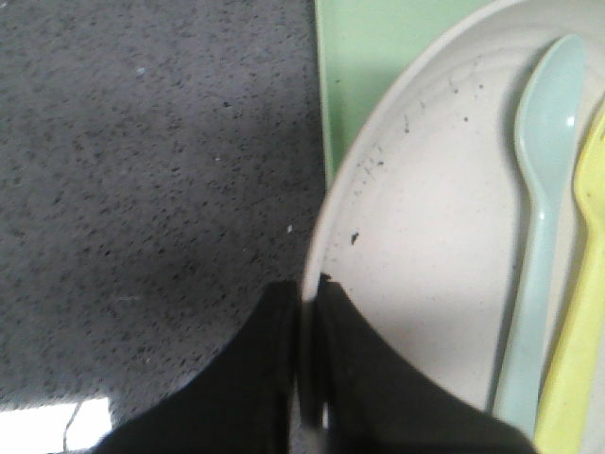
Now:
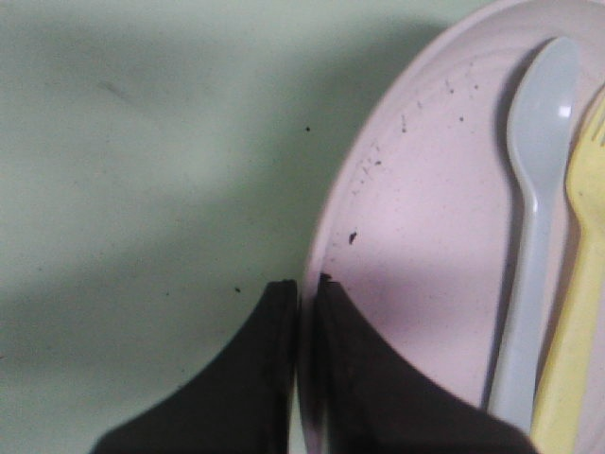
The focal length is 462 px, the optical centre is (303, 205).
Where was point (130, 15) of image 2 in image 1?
out of view
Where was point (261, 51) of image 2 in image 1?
out of view
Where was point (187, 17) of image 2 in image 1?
out of view
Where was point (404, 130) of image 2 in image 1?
moved
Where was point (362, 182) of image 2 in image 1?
moved
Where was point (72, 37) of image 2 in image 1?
out of view
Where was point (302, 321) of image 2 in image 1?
on the gripper
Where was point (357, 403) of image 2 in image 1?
on the gripper
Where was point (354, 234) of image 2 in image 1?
moved
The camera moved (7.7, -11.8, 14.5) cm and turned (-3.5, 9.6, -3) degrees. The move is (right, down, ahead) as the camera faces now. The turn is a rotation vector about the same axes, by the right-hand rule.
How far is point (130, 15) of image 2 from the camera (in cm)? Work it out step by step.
In image 1: out of view, so can't triangulate
Depth: about 16.2 cm
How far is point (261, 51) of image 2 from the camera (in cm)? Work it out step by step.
In image 1: out of view, so can't triangulate
Depth: about 18.2 cm
